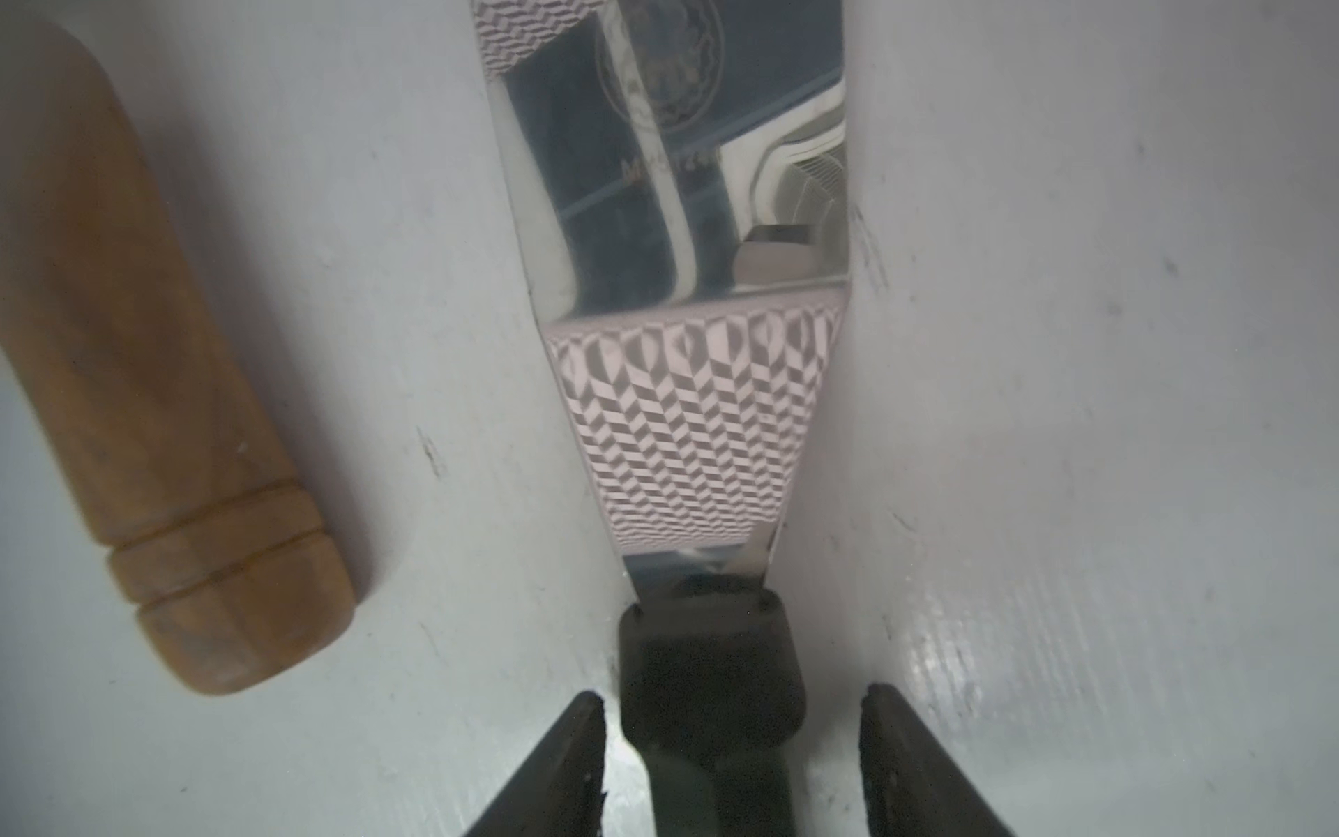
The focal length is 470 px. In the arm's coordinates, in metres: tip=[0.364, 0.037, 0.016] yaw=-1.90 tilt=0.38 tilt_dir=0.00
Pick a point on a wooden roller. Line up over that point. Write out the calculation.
Wooden roller: pixel (145, 405)
Spot straight below the gripper: (712, 703)
Offset right in the picture ≈ -0.096 m
Offset up in the picture ≈ 0.056 m
Picture right, in the arm's axes = (cos(yaw), sin(yaw)) = (cos(-1.90), sin(-1.90)) = (-0.323, -0.946)
Picture up, in the arm's axes = (-sin(yaw), cos(yaw)) = (0.946, -0.323)
Move = offset right × picture right + offset up × picture up = -0.096 × (-0.323, -0.946) + 0.056 × (0.946, -0.323) = (0.084, 0.073) m
Goal = tip + move = (0.364, 0.037) + (0.084, 0.073) = (0.448, 0.110) m
Distance to move = √(0.084² + 0.073²) = 0.111 m
Lined up to begin with (within 0.02 m)? 0.111 ≥ 0.02, so no
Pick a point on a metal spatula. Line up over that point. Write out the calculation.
Metal spatula: pixel (696, 363)
Spot straight below the gripper: (712, 703)
Offset right in the picture ≈ -0.003 m
Offset up in the picture ≈ 0.064 m
Picture right, in the arm's axes = (cos(yaw), sin(yaw)) = (cos(-1.90), sin(-1.90)) = (-0.323, -0.946)
Picture up, in the arm's axes = (-sin(yaw), cos(yaw)) = (0.946, -0.323)
Move = offset right × picture right + offset up × picture up = -0.003 × (-0.323, -0.946) + 0.064 × (0.946, -0.323) = (0.062, -0.018) m
Goal = tip + move = (0.364, 0.037) + (0.062, -0.018) = (0.426, 0.019) m
Distance to move = √(0.062² + (-0.018)²) = 0.065 m
Lined up to begin with (within 0.02 m)? 0.065 ≥ 0.02, so no
